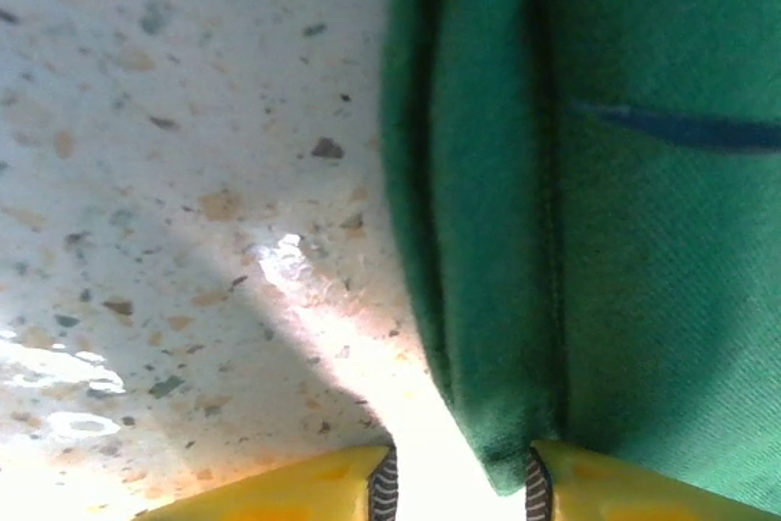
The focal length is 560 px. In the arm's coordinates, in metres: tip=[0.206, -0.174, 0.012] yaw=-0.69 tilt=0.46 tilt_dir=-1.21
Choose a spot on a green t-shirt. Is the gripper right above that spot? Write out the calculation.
Green t-shirt: at (681, 277)
Where the gripper would land: (448, 447)
Offset right in the image ≈ 0.030 m
Offset up in the image ≈ 0.038 m
Image right, in the arm's axes = (cos(yaw), sin(yaw)) = (cos(-0.69), sin(-0.69)) = (0.771, -0.637)
Image up, in the arm's axes = (-sin(yaw), cos(yaw)) = (0.637, 0.771)
Move = offset right · image right + offset up · image up = 0.030 · (0.771, -0.637) + 0.038 · (0.637, 0.771) = (0.047, 0.010) m
Target = tip + move = (0.206, -0.174) + (0.047, 0.010) = (0.253, -0.164) m
Length of the move = √(0.047² + 0.010²) = 0.048 m
Lined up (within 0.02 m)? 0.048 ≥ 0.02, so no
